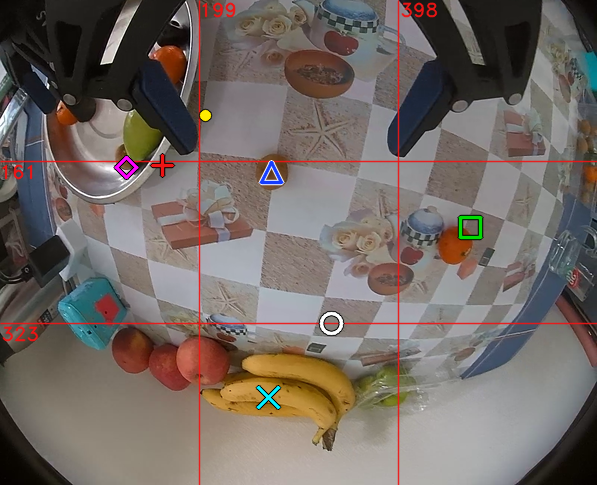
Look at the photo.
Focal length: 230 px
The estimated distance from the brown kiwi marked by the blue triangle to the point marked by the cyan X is 26.4 centimeters.
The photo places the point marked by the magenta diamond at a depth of 16.4 centimeters.
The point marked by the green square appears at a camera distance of 19.3 centimeters.
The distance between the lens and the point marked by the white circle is 24.2 centimeters.
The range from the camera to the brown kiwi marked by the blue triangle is 16.2 centimeters.
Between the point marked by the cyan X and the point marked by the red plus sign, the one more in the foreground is the point marked by the red plus sign.
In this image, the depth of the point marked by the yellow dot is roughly 16.5 centimeters.
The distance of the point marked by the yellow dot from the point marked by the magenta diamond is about 8.9 centimeters.
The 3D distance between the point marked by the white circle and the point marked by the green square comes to 19.0 centimeters.
